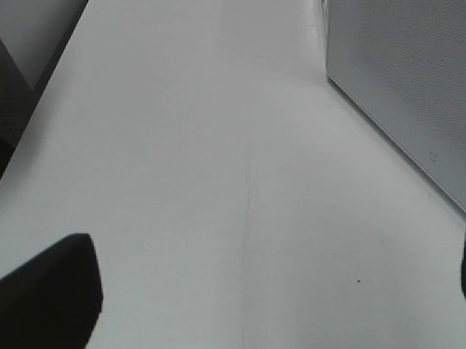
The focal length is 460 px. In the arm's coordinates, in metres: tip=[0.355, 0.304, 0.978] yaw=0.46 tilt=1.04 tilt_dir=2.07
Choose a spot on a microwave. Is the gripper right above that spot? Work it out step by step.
Microwave: pixel (453, 65)
Going straight down, the gripper lands: below the image
Offset right in the image ≈ 0.125 m
Offset up in the image ≈ 0.217 m
Image right, in the arm's axes = (cos(yaw), sin(yaw)) = (cos(0.46), sin(0.46)) = (0.896, 0.444)
Image up, in the arm's axes = (-sin(yaw), cos(yaw)) = (-0.444, 0.896)
Move = offset right × image right + offset up × image up = 0.125 × (0.896, 0.444) + 0.217 × (-0.444, 0.896) = (0.016, 0.250) m
New position = tip + move = (0.355, 0.304) + (0.016, 0.250) = (0.371, 0.554) m
Distance to move = √(0.016² + 0.250²) = 0.251 m
Lined up (within 0.02 m)? 0.251 ≥ 0.02, so no
